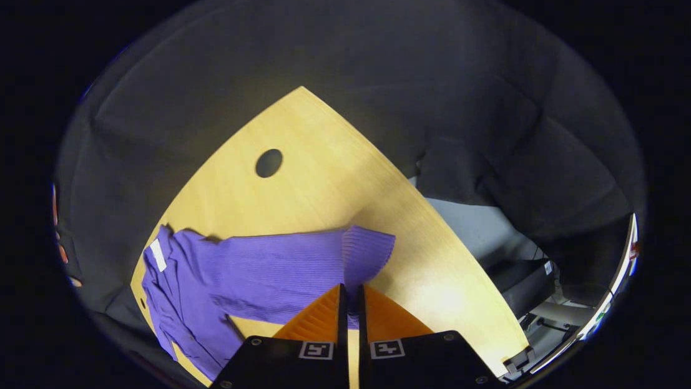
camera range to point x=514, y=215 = 25.3 inches
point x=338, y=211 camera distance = 9.9 inches
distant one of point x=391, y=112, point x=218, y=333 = Point x=391, y=112
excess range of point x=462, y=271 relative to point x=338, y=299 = 3.0 inches
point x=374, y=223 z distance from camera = 9.2 inches
